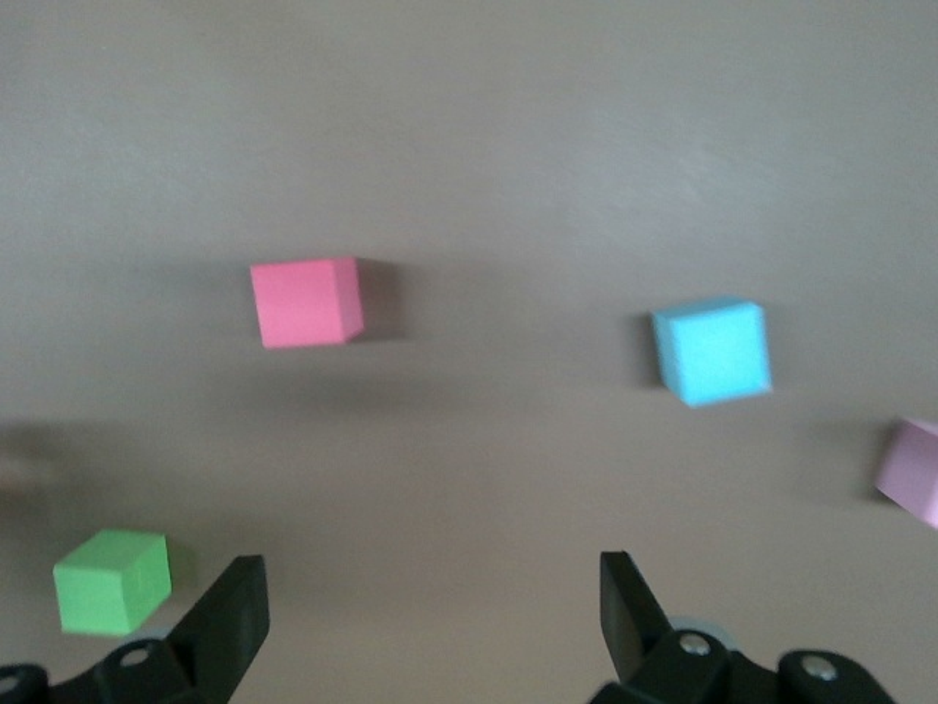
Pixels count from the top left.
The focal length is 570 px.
**Turned upside down, would this picture show the small light blue foam cube at (711, 341) on the gripper's left?**
Yes

**To push the green block at (112, 583) away from the pink block at (308, 301), which side of the green block at (112, 583) does my hand go on, right or left, from the camera's view?**
Right

**Does the pink block at (308, 301) come before or after the image centre in a right-to-left scan?**
After

**With respect to the small light blue foam cube at (711, 341), does a rightward slide of the gripper in the camera image move it away from it or toward it?**
Toward it

